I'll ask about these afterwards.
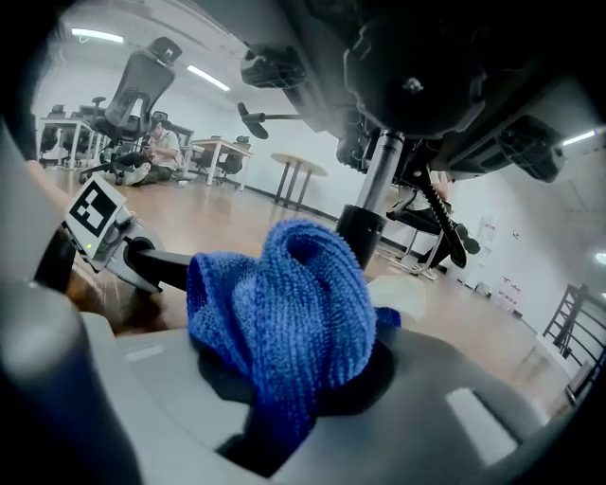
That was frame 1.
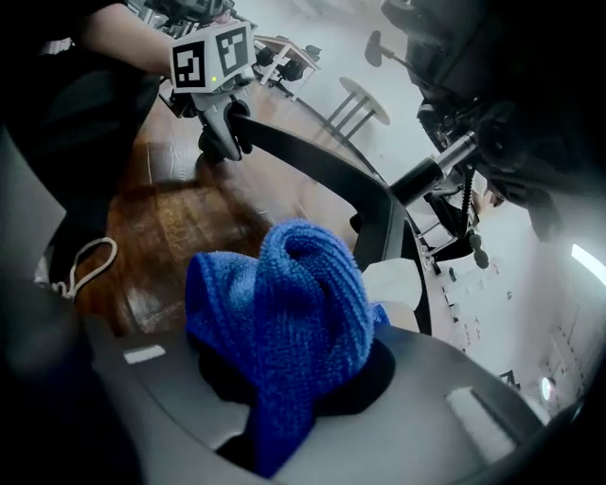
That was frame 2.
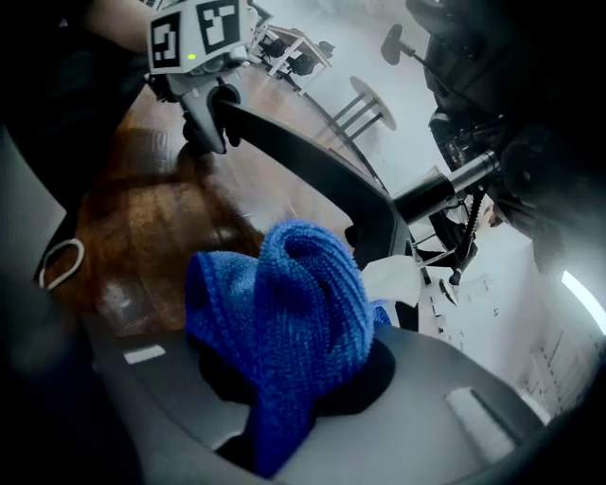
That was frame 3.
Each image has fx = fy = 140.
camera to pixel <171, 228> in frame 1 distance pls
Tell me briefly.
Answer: 464 mm or so.
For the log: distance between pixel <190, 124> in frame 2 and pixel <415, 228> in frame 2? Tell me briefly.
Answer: Around 2938 mm, point to point.
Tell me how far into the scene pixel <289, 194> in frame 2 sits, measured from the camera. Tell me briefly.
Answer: Roughly 335 mm from the viewpoint.
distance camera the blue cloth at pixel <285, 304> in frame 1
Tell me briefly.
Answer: Approximately 53 mm.
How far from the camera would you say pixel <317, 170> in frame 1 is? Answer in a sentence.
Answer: Its depth is about 2210 mm.
